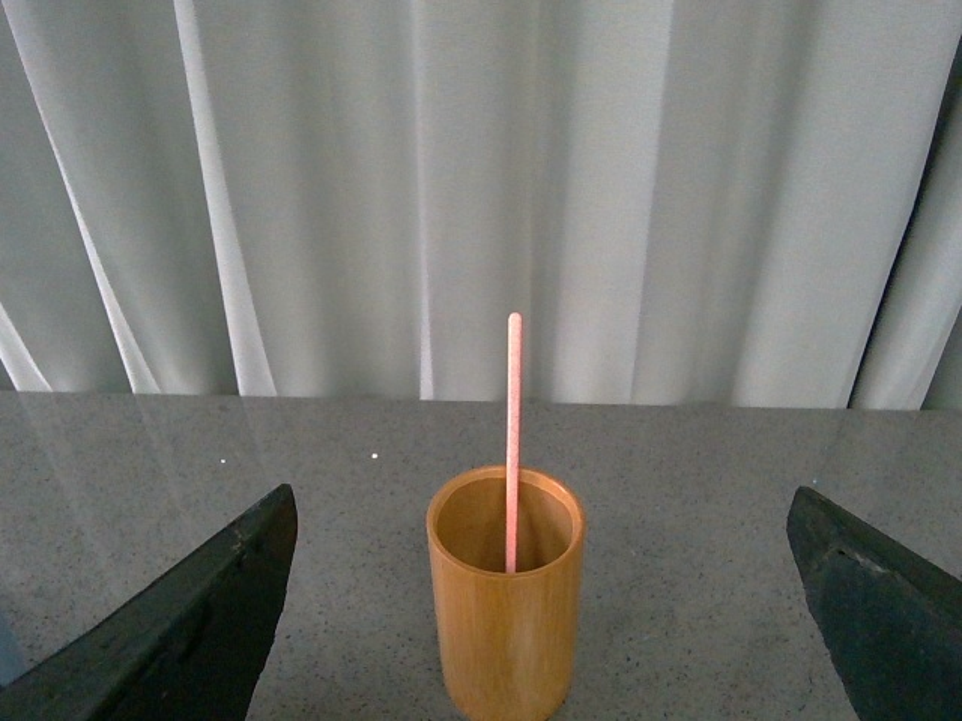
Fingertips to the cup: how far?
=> roughly 22.2 cm
